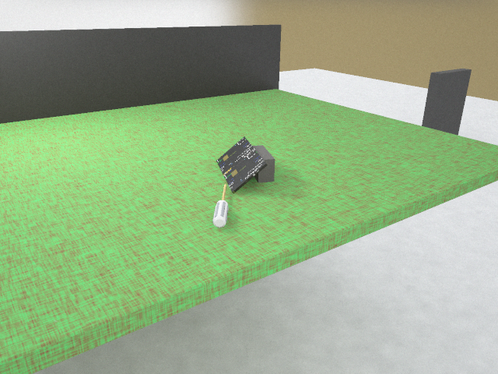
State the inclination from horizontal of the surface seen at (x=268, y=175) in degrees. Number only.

90

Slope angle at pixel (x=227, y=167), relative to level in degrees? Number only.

39

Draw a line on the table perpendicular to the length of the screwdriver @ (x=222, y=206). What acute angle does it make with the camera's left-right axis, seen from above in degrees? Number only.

0

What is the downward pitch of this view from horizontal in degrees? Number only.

23

